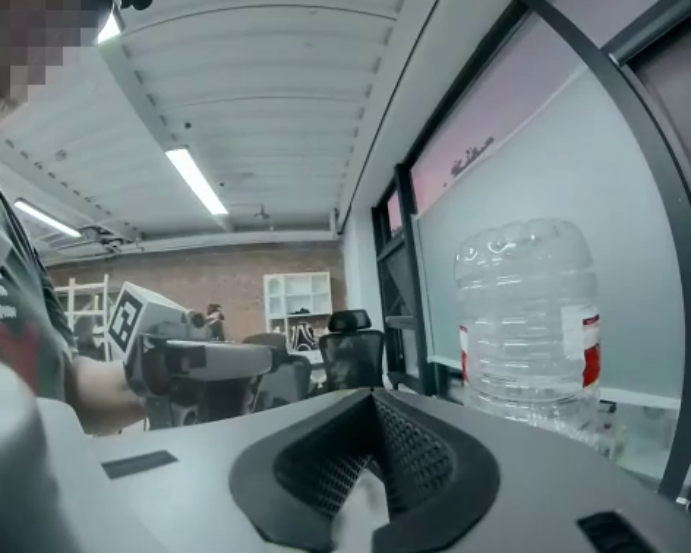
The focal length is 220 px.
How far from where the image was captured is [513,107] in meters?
0.72

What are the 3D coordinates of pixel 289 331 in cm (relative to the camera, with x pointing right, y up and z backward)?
(-82.7, -79.2, -318.3)

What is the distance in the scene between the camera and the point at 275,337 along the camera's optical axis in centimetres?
121.7

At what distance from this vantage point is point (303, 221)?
11.980ft

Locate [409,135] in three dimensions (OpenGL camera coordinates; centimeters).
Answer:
(48.4, 115.0, -156.7)

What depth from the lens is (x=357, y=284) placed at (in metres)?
2.78

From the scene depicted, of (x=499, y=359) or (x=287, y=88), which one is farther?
(x=287, y=88)

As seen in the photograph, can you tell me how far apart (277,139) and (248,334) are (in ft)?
8.82

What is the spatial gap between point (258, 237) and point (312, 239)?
0.84m

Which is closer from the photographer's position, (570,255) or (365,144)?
(570,255)

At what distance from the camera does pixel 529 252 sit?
0.786 ft

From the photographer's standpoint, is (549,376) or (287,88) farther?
(287,88)

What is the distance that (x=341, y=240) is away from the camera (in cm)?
372.4

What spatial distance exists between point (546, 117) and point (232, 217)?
372.9 centimetres

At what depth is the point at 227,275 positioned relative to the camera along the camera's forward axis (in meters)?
3.39

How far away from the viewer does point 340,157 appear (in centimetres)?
222.5

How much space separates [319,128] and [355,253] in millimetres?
1528
